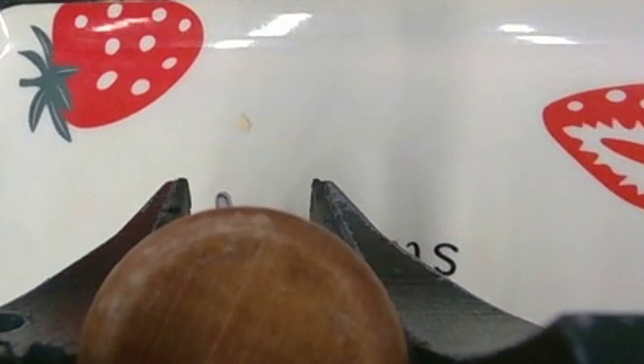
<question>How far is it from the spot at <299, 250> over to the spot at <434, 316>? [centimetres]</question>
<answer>Around 1.7 centimetres.</answer>
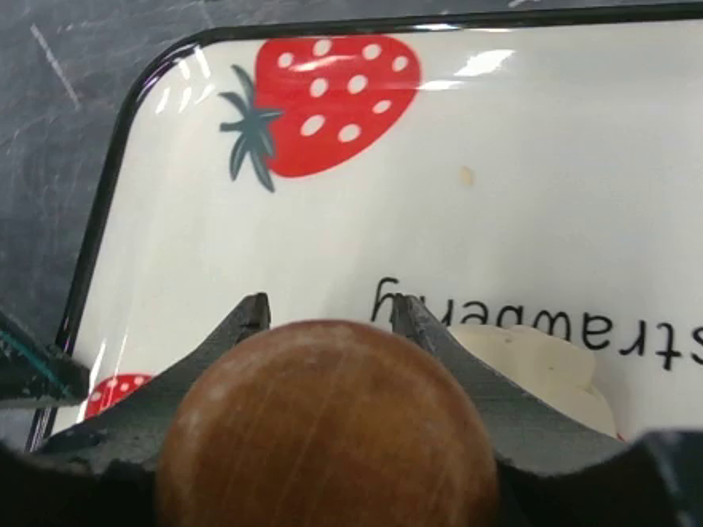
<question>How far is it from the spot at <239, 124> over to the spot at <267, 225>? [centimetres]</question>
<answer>Around 4.7 centimetres.</answer>
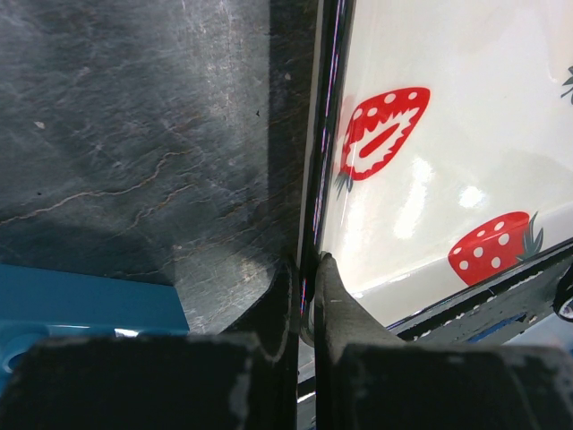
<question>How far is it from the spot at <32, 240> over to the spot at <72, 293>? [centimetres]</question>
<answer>Around 1.7 centimetres.</answer>
